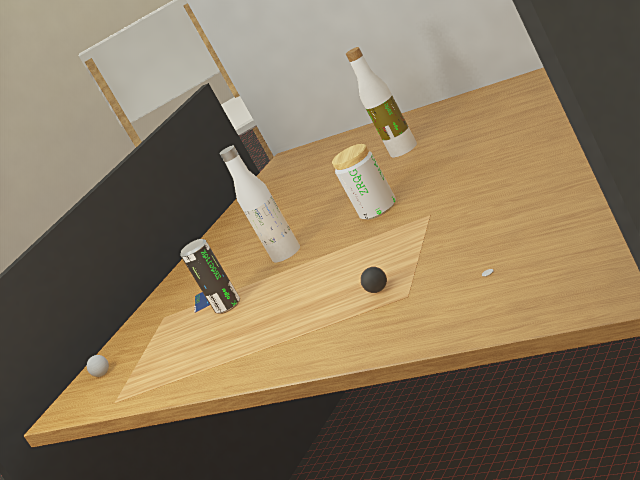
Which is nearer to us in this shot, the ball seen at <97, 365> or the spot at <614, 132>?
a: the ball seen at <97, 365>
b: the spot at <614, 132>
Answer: b
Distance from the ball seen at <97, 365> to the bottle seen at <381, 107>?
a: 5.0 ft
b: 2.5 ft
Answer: b
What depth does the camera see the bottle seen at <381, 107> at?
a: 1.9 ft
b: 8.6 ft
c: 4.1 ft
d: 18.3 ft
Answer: b
